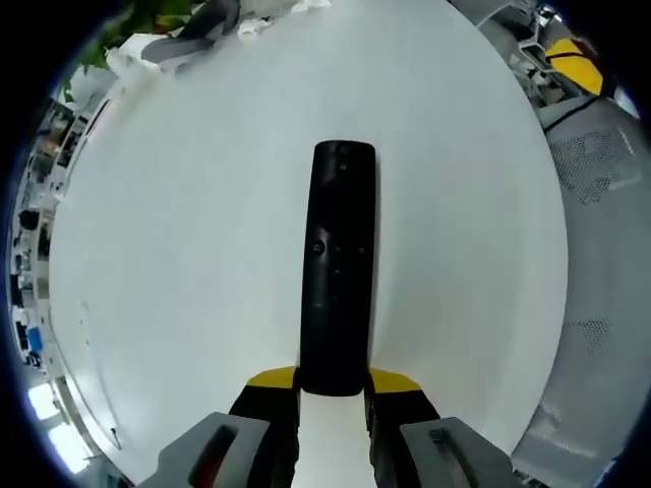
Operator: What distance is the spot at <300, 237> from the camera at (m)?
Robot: 0.132 meters
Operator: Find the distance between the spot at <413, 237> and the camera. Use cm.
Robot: 12.8 centimeters
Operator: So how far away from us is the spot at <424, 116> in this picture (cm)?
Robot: 13.1 centimeters
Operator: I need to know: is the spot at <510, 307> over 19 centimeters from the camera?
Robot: No
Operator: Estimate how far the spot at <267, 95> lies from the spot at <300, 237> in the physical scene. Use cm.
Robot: 13.7 centimeters
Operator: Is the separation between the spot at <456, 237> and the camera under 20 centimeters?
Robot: Yes
